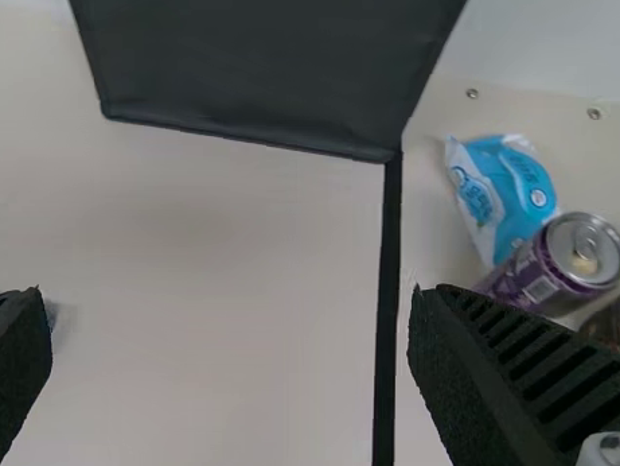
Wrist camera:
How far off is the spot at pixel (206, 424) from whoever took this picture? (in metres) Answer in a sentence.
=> The distance from the camera to the spot at pixel (206, 424) comes out to 0.394 m.
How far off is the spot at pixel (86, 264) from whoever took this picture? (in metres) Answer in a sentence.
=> The distance from the camera to the spot at pixel (86, 264) comes out to 0.438 m.
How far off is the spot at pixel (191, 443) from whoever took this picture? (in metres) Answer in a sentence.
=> The distance from the camera to the spot at pixel (191, 443) comes out to 0.386 m.
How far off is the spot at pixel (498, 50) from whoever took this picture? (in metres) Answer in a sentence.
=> The distance from the camera to the spot at pixel (498, 50) comes out to 0.581 m.
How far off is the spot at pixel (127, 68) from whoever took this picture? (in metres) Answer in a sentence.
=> The distance from the camera to the spot at pixel (127, 68) comes out to 0.455 m.
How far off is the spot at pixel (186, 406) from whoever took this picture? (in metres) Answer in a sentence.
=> The distance from the camera to the spot at pixel (186, 406) comes out to 0.398 m.
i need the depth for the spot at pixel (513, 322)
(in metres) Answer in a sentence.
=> Measured from the camera, the spot at pixel (513, 322) is 0.097 m away.
